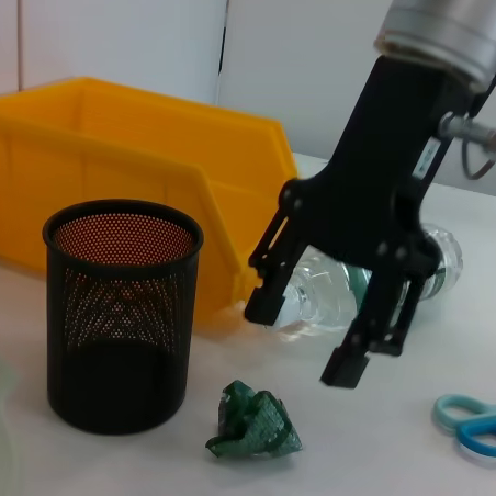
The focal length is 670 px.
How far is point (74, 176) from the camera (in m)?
0.444
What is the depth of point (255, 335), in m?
0.462
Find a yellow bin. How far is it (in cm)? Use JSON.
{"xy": [77, 139], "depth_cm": 42.8}
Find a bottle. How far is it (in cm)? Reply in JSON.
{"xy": [324, 295], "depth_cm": 45.0}
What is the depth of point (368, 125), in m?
0.293
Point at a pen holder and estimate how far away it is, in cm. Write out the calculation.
Pixel: (121, 255)
Opposite edges: (122, 200), (122, 434)
Apparent size = 434 - 200 = 234 px
True size ≈ 12.9 cm
Distance = focal length · true size / apparent size = 670 · 12.9 / 234 = 36.9 cm
